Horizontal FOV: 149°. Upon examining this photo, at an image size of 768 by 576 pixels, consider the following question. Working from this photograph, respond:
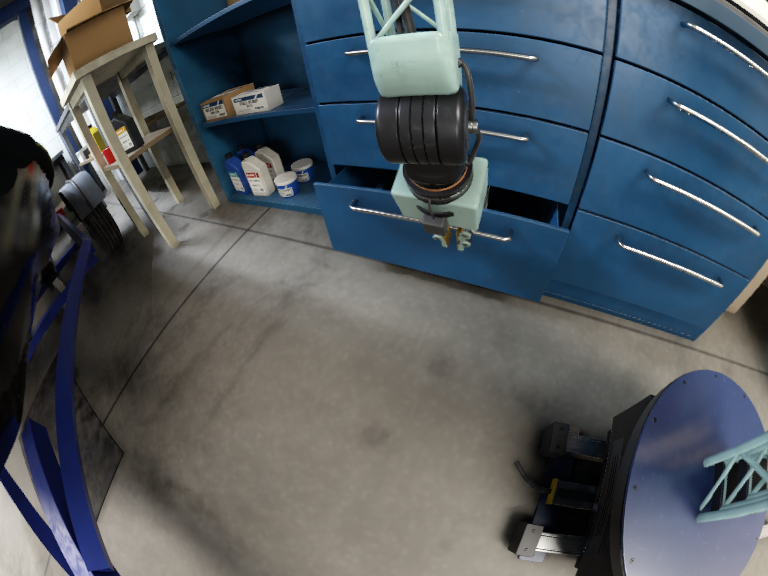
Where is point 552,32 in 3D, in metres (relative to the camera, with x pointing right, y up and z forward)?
(0.283, 0.429, 0.305)

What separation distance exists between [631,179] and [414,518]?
825mm

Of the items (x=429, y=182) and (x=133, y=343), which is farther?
(x=133, y=343)

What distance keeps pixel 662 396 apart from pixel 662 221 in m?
0.38

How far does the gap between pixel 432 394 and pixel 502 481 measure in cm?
26.5

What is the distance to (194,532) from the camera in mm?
445

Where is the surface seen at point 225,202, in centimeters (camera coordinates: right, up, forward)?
(-83.9, 45.2, 136.5)

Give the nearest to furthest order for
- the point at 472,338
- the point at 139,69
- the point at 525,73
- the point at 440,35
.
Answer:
1. the point at 440,35
2. the point at 525,73
3. the point at 472,338
4. the point at 139,69

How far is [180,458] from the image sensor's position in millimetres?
575

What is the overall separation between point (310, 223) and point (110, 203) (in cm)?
259.6

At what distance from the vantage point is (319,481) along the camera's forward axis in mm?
547

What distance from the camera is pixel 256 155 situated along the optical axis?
3.893 feet

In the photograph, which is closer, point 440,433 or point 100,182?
point 440,433

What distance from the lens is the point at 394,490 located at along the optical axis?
52.3 centimetres

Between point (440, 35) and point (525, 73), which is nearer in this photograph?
point (440, 35)

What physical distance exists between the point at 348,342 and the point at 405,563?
0.56 meters

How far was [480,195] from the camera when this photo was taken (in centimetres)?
34.4

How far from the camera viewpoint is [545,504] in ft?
1.44

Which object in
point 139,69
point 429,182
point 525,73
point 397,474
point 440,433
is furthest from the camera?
point 139,69

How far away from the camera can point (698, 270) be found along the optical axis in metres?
0.44

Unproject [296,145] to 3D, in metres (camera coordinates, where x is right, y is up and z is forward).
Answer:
(-0.463, 0.754, 1.394)

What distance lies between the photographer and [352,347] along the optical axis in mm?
761

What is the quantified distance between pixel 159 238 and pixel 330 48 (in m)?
1.38
